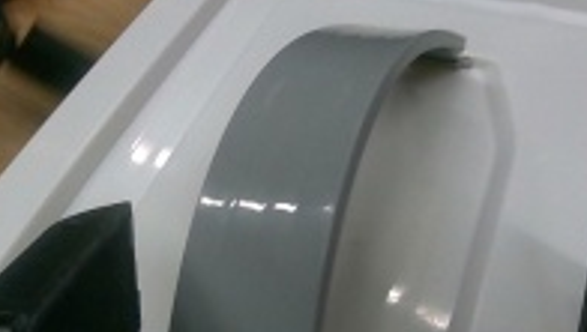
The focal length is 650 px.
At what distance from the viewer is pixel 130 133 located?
0.222 m

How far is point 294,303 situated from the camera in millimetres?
114

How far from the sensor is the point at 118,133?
0.220 metres

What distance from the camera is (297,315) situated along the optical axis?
0.113 meters

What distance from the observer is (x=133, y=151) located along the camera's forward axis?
217 millimetres
